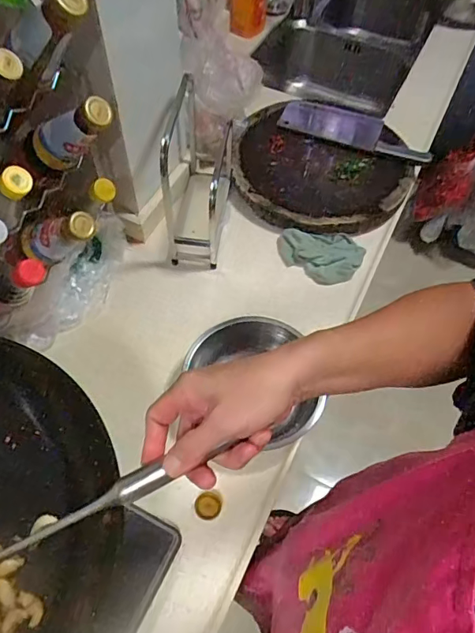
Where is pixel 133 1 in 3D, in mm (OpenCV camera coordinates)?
(-191, -579, 882)

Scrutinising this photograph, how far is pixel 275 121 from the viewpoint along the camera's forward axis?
103.9 centimetres

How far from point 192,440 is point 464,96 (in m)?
1.341

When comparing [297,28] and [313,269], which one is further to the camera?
[297,28]

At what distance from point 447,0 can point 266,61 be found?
551 millimetres

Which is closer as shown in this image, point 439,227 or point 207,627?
point 207,627

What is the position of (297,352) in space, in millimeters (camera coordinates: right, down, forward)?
(47, 29, 381)

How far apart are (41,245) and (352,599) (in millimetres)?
565

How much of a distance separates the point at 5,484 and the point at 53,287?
0.996 ft

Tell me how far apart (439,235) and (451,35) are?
694mm

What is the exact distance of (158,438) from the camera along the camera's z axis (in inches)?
15.19

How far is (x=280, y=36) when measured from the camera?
146.3 centimetres

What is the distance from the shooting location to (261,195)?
910 mm

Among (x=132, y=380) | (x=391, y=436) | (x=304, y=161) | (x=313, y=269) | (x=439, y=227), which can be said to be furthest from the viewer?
(x=439, y=227)

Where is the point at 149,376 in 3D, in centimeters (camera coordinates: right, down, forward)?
(-13.9, 9.4, 75.8)

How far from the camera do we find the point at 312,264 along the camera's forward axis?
0.847 m

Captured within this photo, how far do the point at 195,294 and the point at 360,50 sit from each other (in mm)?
1241

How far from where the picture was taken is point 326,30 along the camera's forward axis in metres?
1.541

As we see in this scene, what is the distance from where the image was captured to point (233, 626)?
3.942 ft

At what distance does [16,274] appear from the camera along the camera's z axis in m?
0.590

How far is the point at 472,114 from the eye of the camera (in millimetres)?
1378

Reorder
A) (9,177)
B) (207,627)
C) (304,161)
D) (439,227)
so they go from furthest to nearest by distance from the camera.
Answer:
(439,227)
(304,161)
(207,627)
(9,177)

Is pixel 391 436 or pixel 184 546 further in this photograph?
pixel 391 436
